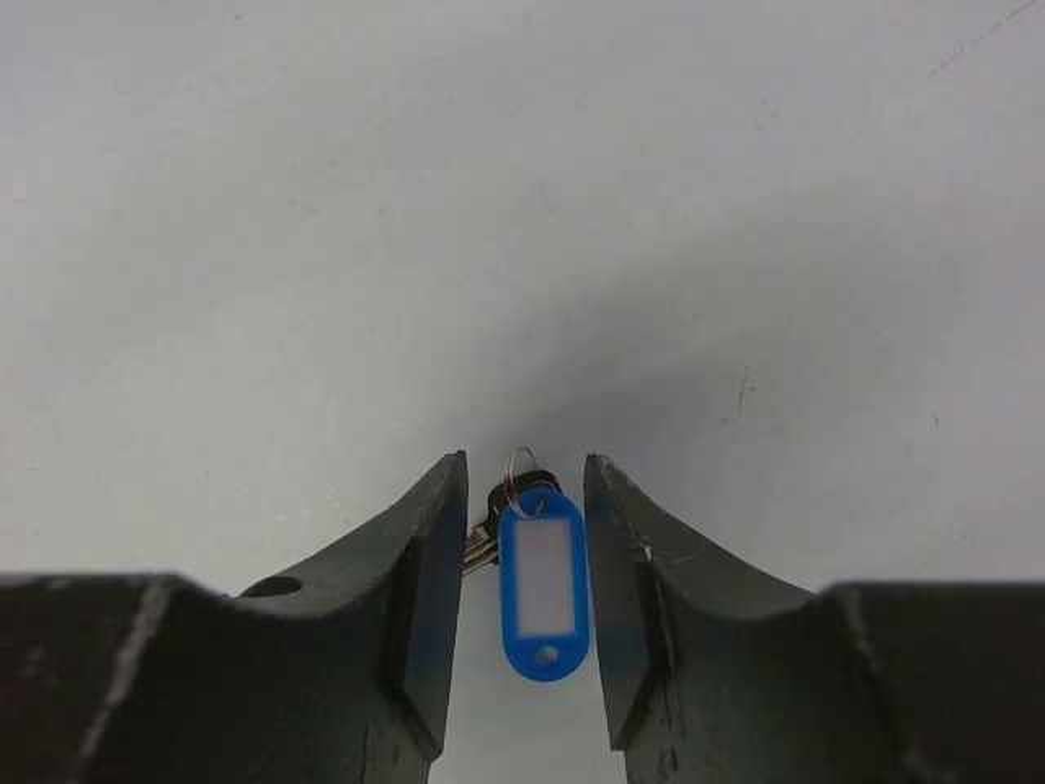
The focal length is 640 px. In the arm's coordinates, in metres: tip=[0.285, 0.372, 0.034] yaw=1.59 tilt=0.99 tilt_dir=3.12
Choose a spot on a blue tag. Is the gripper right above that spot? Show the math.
Blue tag: pixel (542, 547)
Spot straight below the gripper: (522, 467)
Offset right in the image: about 0.005 m
Offset up in the image: about -0.020 m
Image right, in the arm's axes = (cos(yaw), sin(yaw)) = (cos(1.59), sin(1.59)) = (-0.019, 1.000)
Image up, in the arm's axes = (-sin(yaw), cos(yaw)) = (-1.000, -0.019)
Move = offset right * image right + offset up * image up = 0.005 * (-0.019, 1.000) + (-0.020) * (-1.000, -0.019) = (0.020, 0.005) m
Target = tip + move = (0.285, 0.372) + (0.020, 0.005) = (0.305, 0.377) m
Length of the move = sqrt(0.020^2 + 0.005^2) = 0.021 m
Lined up (within 0.02 m)? 0.021 >= 0.02, so no
